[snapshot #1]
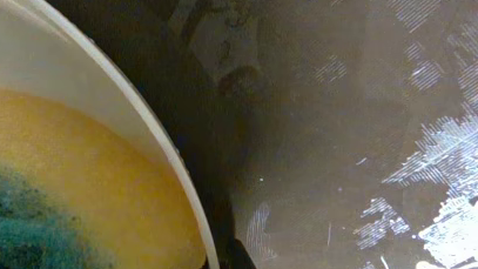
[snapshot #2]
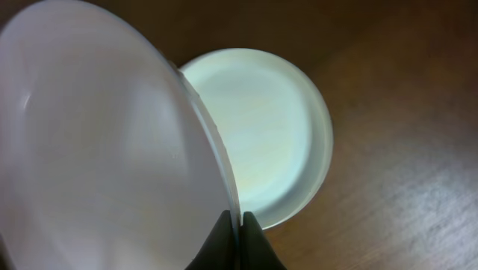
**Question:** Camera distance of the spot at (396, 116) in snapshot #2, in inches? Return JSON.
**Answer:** {"answer_in": 9.8}

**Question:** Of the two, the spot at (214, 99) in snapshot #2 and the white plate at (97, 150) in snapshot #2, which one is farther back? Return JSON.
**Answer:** {"answer": "spot at (214, 99) in snapshot #2"}

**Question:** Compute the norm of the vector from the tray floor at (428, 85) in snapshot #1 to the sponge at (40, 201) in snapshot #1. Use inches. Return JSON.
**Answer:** {"answer_in": 3.3}

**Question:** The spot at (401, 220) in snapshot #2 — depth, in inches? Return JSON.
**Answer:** {"answer_in": 9.6}

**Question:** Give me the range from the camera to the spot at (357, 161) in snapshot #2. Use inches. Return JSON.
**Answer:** {"answer_in": 10.0}

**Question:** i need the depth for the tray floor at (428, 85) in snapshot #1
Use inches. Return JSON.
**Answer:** {"answer_in": 3.3}

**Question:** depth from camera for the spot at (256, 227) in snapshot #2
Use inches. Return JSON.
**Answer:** {"answer_in": 3.0}

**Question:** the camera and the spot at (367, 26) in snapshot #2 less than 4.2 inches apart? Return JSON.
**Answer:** {"answer": false}

